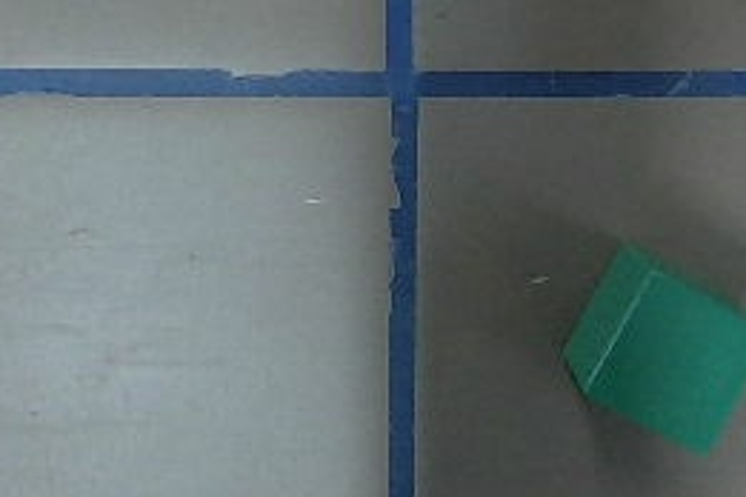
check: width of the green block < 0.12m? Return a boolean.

True

